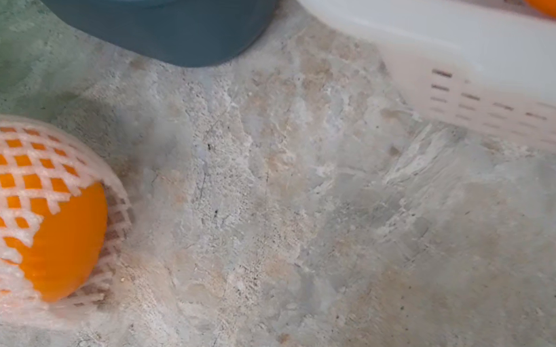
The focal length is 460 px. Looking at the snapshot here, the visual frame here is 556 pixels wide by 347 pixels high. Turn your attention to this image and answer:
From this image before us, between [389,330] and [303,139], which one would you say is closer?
[389,330]

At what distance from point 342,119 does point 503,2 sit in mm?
84

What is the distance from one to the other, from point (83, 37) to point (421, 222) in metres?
0.21

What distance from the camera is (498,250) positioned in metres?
0.19

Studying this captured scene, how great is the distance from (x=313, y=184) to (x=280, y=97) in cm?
4.7

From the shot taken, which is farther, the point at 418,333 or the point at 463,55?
the point at 418,333

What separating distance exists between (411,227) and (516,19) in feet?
0.35

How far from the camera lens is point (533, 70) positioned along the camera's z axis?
0.10m

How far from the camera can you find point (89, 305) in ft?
0.72

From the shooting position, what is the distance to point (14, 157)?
0.19 metres

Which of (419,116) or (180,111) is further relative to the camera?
(180,111)

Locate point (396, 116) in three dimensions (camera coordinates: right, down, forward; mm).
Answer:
(54, -23, 221)

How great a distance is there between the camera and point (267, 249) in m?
0.21

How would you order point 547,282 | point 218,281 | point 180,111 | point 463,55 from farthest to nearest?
point 180,111 > point 218,281 > point 547,282 > point 463,55

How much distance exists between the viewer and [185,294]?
213mm

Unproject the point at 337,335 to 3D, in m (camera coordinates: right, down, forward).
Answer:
(0.025, 0.067, 0.192)

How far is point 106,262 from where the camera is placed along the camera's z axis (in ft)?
0.74

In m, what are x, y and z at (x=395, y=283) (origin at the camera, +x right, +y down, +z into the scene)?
(0.050, 0.046, 0.195)

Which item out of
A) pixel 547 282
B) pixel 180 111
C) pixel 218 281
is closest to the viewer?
pixel 547 282

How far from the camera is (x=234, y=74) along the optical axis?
0.25 m

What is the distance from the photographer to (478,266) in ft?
0.62

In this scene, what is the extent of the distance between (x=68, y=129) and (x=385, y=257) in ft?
0.61

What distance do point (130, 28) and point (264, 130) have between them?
0.07 metres
